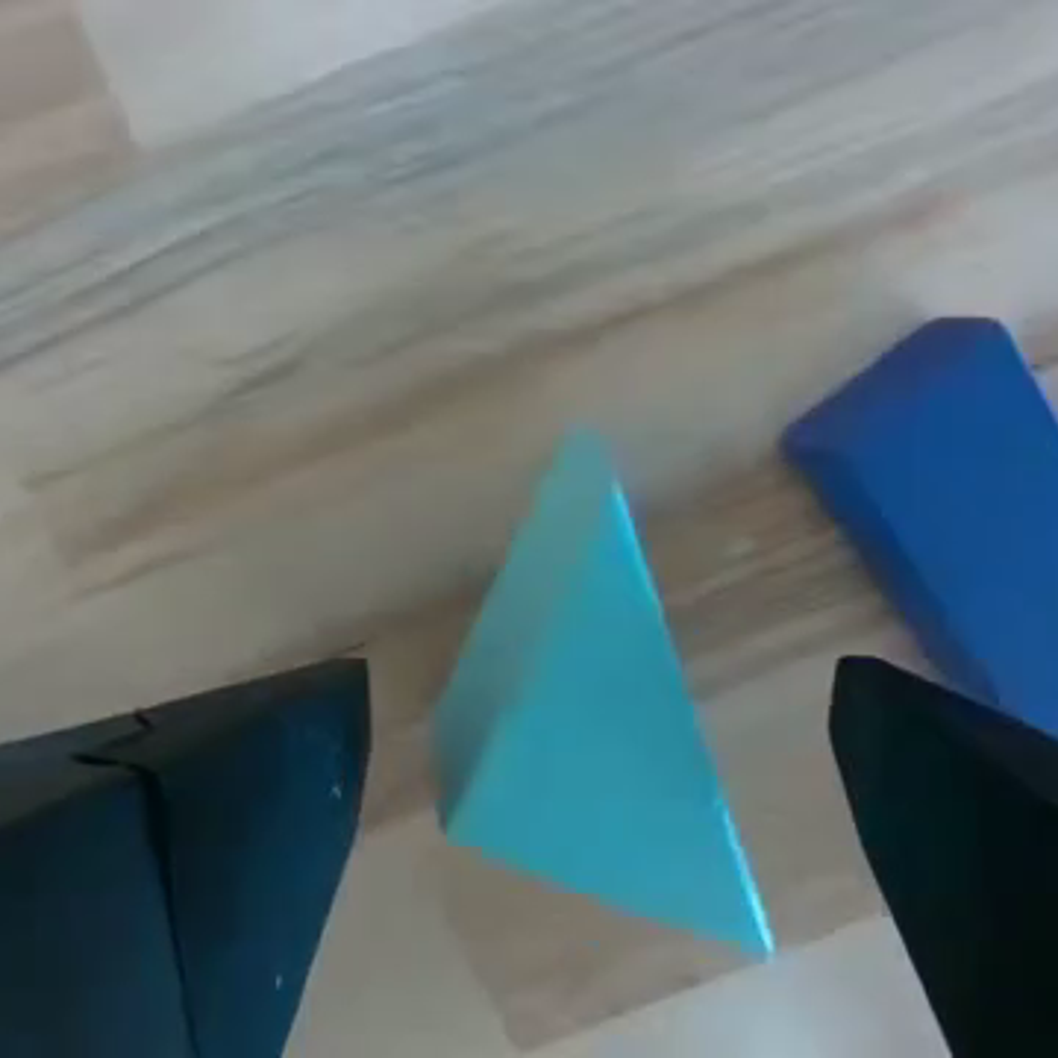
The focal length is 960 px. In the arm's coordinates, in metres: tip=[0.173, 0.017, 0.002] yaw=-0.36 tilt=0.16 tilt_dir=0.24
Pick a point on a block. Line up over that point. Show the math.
Block: pixel (580, 789)
Spot straight below the gripper: (602, 704)
Error right in the picture ≈ -0.005 m
Error up in the picture ≈ -0.004 m
Picture right, in the arm's axes = (cos(yaw), sin(yaw)) = (cos(-0.36), sin(-0.36)) = (0.936, -0.352)
Picture up, in the arm's axes = (-sin(yaw), cos(yaw)) = (0.352, 0.936)
Move = error right × picture right + error up × picture up = -0.005 × (0.936, -0.352) + (-0.004) × (0.352, 0.936) = (-0.006, -0.002) m
Goal = tip + move = (0.173, 0.017) + (-0.006, -0.002) = (0.167, 0.015) m
Distance to move = √((-0.006)² + (-0.002)²) = 0.006 m
Already lined up (within 0.02 m)? 0.006 < 0.02, so yes
